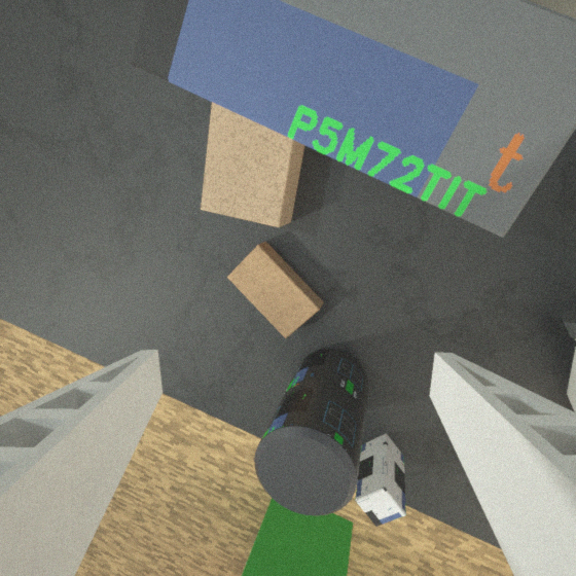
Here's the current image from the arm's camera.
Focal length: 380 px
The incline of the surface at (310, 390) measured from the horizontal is 90 degrees.
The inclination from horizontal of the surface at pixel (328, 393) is 90 degrees.
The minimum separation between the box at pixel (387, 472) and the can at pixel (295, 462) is 1.4 inches.
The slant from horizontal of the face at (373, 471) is 90 degrees.
